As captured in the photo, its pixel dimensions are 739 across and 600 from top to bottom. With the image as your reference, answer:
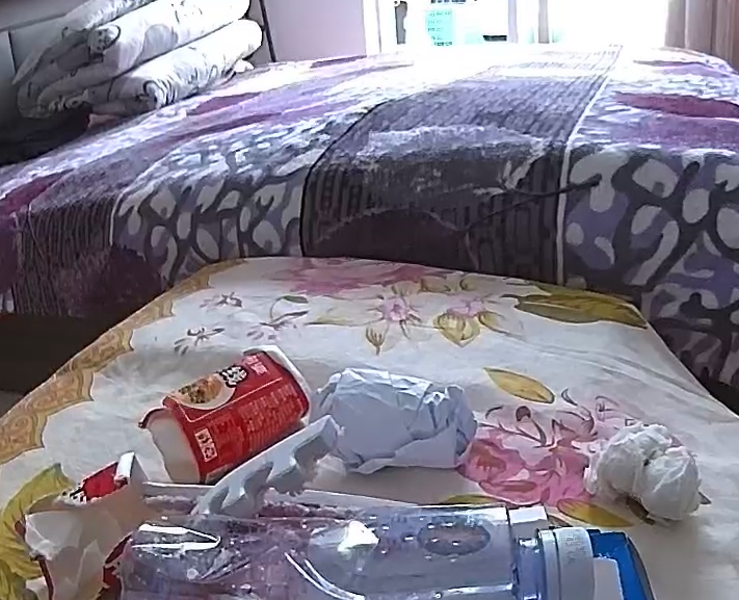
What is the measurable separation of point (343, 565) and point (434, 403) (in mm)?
118

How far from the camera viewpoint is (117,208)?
78.2 cm

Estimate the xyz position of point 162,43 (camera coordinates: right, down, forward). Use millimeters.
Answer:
(-634, -759, 1710)

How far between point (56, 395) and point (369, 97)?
0.705 m

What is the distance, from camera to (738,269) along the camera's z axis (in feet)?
1.590

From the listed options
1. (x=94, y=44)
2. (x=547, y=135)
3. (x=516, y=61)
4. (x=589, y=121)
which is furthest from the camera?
(x=94, y=44)

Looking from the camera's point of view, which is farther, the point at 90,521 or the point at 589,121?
the point at 589,121

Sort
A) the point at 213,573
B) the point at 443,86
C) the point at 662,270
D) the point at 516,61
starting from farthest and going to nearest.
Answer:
the point at 516,61 → the point at 443,86 → the point at 662,270 → the point at 213,573

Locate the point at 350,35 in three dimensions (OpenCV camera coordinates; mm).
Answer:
(-137, -1154, 2650)

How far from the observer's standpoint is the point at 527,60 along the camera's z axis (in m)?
1.355

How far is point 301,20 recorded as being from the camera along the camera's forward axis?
106.18 inches

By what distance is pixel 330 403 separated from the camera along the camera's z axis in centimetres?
35.3

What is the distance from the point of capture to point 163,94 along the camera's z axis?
5.529ft

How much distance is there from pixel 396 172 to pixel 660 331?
295 mm

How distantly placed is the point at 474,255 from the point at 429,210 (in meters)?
0.062

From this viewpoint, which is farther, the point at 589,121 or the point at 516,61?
the point at 516,61

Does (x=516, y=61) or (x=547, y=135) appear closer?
(x=547, y=135)

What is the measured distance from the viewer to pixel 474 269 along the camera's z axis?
59.9cm

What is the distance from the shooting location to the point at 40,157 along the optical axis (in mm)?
1487

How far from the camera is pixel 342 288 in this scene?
567 mm

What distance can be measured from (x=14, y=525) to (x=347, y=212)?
0.419m

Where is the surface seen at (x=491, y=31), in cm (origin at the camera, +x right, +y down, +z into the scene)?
(45.8, -119.2, 261.7)

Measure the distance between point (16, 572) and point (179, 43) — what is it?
1.759 metres
